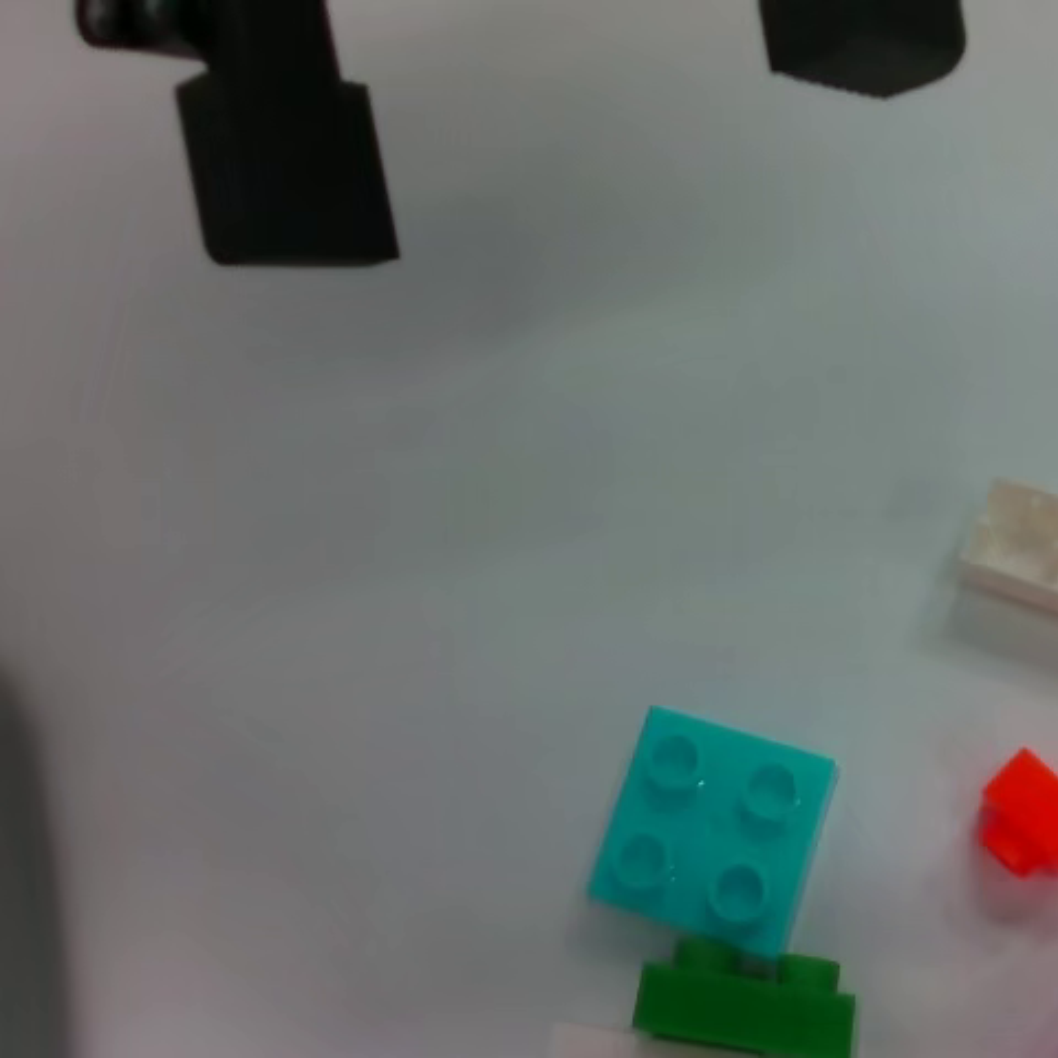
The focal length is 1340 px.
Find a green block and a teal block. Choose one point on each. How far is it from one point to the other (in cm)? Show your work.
Green block: at (697, 997), depth ≈ 19.1 cm
Teal block: at (717, 816), depth ≈ 20.3 cm
Difference in the image plane ≈ 2.3 cm
Depth difference = 20.3 - 19.1 = 1.2 cm
Total distance = sqrt(difference in the image plane^2 + depth difference^2) = sqrt(2.3^2 + 1.2^2) = 2.6 cm
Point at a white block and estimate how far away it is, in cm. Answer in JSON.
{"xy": [1041, 549], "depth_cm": 20.7}
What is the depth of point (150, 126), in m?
0.27
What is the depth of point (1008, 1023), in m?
0.20
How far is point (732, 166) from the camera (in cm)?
25.0
